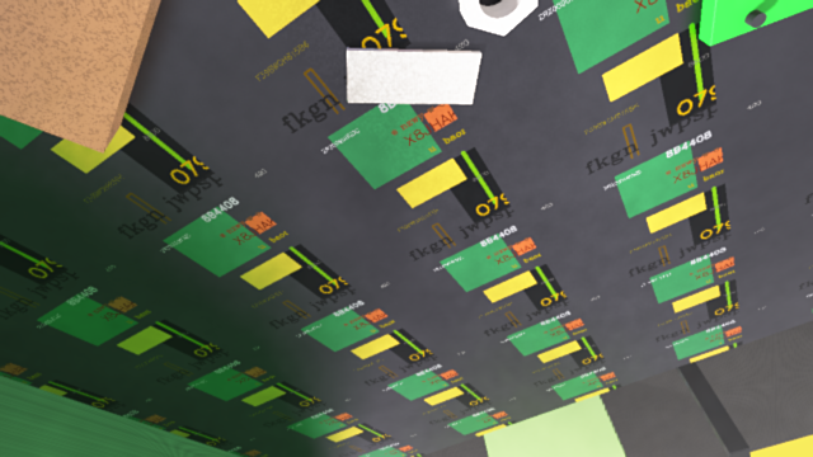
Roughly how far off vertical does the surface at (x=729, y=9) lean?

90°

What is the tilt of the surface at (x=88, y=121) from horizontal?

0°

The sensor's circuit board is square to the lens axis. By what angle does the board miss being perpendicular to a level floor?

46°

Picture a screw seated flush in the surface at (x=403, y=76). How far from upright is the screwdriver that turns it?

0°

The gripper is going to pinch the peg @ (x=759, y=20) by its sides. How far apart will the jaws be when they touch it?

0.3 inches

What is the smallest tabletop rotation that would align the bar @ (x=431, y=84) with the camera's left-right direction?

4°

